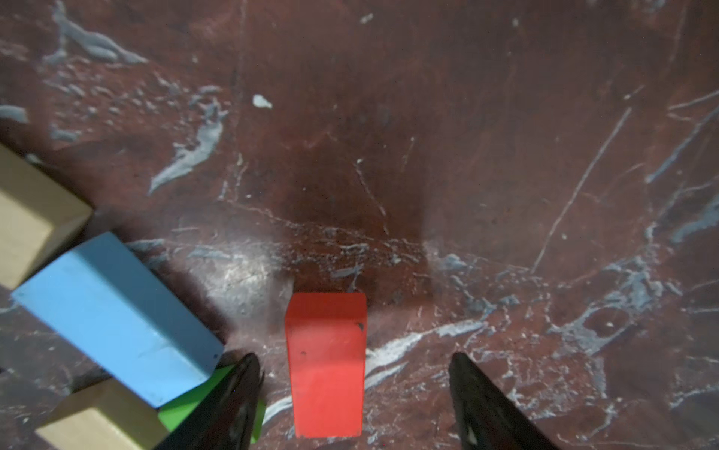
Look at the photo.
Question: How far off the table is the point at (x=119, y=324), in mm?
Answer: 15

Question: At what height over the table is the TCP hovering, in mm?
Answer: 16

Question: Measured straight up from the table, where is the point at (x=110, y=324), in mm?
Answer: 15

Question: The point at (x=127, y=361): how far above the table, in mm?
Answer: 15

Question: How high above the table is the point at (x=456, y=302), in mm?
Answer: 0

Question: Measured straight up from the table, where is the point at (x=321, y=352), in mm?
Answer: 15

